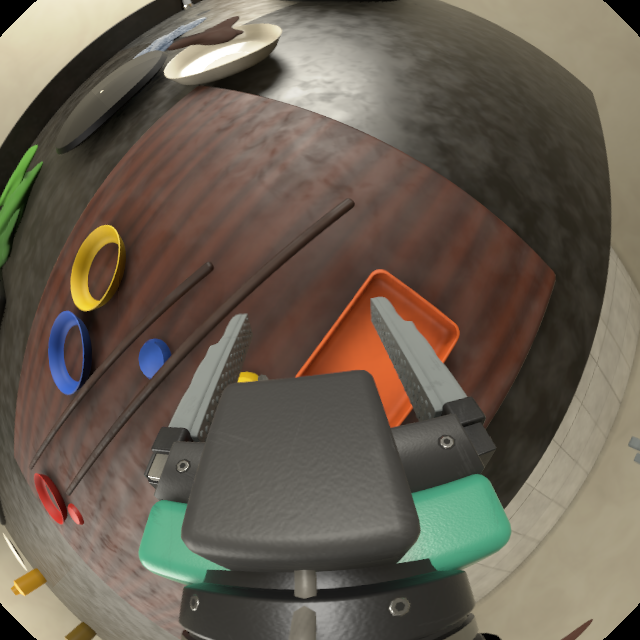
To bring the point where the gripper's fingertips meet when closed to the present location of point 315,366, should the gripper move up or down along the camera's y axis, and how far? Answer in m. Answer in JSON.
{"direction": "down", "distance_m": 0.041}

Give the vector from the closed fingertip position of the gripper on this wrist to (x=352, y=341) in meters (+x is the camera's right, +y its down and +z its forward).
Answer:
(0.034, 0.020, 0.044)

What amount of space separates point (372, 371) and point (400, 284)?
75 mm

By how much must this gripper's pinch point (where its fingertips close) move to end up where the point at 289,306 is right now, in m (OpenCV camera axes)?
(-0.020, -0.010, 0.054)

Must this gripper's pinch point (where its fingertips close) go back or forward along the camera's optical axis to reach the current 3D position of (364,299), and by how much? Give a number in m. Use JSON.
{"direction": "forward", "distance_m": 0.047}

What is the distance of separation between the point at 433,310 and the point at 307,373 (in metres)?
0.116

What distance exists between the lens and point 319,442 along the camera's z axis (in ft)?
0.116

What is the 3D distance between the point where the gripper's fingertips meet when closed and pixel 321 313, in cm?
5.2

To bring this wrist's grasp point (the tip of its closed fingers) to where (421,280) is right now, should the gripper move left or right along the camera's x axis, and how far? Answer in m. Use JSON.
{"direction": "right", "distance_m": 0.098}

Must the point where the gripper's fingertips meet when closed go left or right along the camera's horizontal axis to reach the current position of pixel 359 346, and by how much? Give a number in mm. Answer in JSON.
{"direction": "right", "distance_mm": 39}

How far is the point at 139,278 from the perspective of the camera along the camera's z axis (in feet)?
0.780

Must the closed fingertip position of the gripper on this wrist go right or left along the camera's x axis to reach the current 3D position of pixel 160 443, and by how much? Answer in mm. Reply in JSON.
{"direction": "left", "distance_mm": 47}

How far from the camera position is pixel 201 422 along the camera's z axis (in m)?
0.081

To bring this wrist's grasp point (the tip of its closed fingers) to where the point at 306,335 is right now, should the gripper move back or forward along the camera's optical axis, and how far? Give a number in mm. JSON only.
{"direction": "forward", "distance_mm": 50}

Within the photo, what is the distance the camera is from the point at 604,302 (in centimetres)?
99.6

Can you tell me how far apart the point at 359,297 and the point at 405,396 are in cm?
9.3

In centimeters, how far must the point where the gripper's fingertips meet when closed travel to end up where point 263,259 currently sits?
9.3

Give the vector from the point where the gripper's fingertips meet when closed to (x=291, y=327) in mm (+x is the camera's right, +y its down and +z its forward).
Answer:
(-18, 8, 52)

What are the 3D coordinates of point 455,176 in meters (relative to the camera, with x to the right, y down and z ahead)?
(0.168, -0.178, 0.254)

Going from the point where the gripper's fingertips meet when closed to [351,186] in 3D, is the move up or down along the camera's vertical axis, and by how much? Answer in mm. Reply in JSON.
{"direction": "up", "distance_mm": 131}
